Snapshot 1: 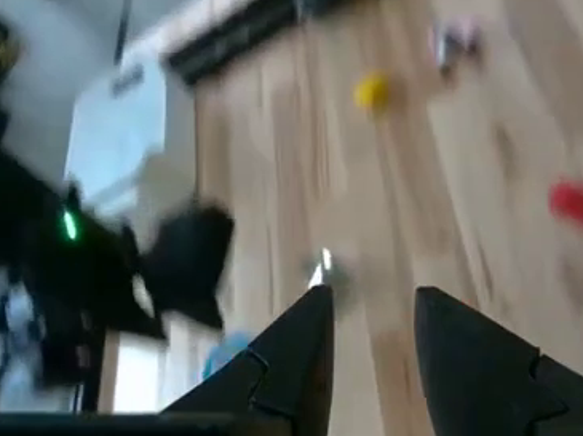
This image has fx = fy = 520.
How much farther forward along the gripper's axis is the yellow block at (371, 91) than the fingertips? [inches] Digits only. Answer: 15.6
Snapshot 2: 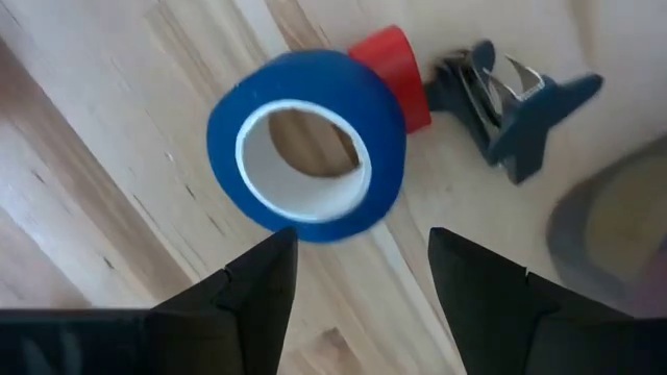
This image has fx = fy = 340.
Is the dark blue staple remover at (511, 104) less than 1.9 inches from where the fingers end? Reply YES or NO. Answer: NO
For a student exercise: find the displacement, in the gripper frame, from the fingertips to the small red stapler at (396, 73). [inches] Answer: 0.4 to the right, 2.1 up and 0.9 forward
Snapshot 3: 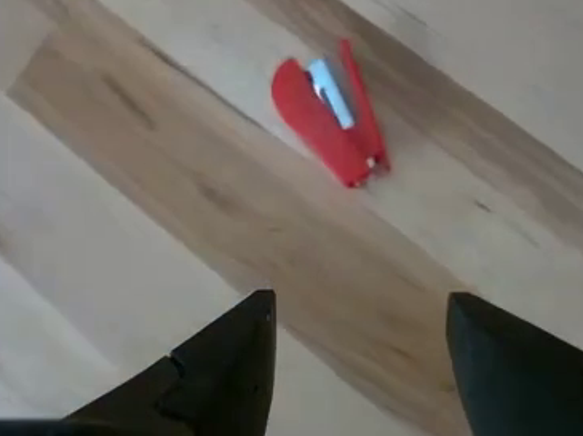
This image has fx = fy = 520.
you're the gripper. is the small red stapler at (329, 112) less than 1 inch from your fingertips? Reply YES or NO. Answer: NO
